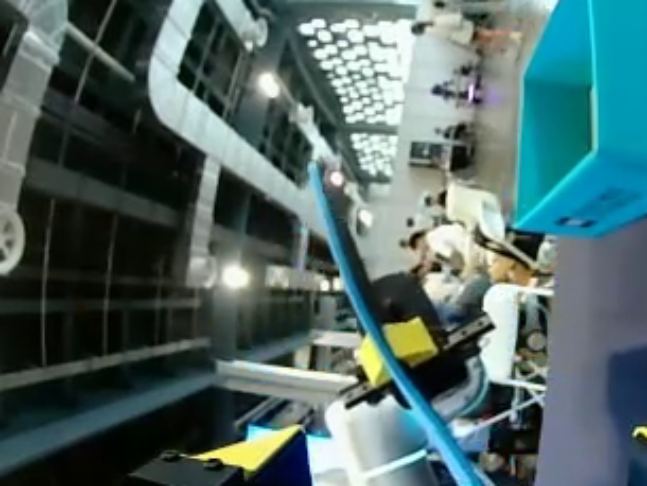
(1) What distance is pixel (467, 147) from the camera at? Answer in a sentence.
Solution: The camera's distance to pixel (467, 147) comes out to 23.3 ft.
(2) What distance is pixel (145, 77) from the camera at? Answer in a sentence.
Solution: The camera's distance to pixel (145, 77) comes out to 17.9 ft.
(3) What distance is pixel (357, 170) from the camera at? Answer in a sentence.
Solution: The camera's distance to pixel (357, 170) comes out to 26.8 ft.
